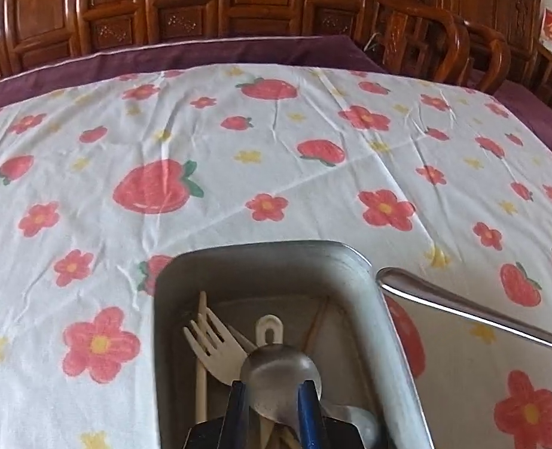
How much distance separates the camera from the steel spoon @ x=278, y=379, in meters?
0.187 meters.
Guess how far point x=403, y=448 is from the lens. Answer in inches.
6.1 inches.
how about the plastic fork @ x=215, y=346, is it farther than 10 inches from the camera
No.
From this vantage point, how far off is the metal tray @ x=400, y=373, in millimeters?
164 millimeters.
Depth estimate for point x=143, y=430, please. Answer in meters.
0.173 meters.
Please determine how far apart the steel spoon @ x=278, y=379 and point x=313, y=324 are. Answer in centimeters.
5.4 centimeters.
